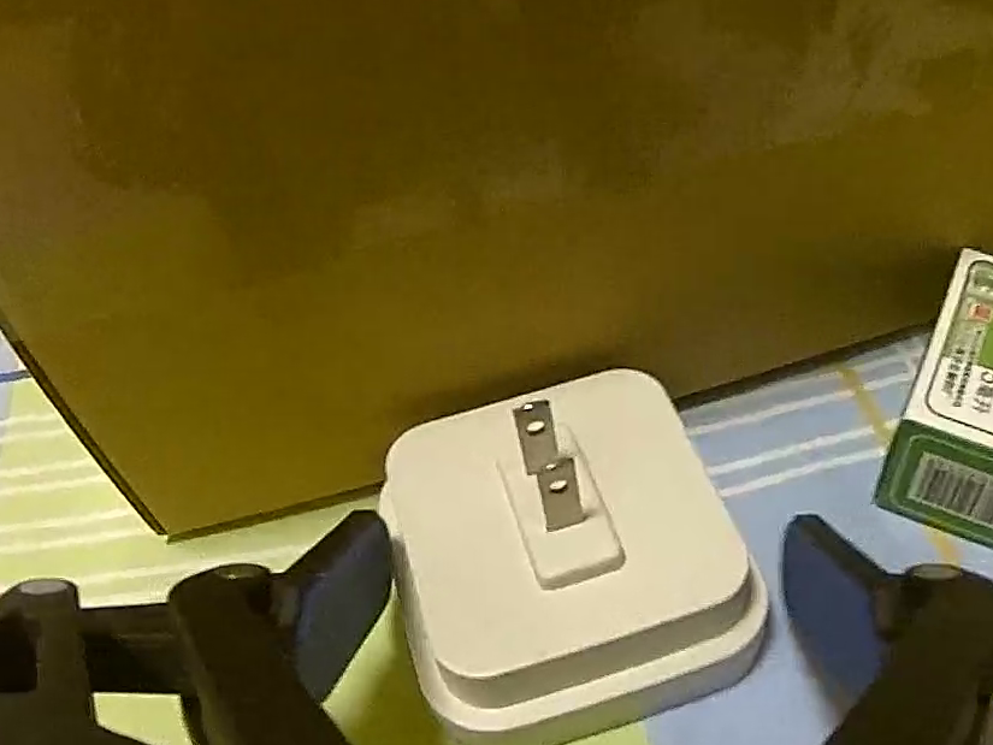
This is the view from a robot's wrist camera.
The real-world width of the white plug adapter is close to 5.7 cm.
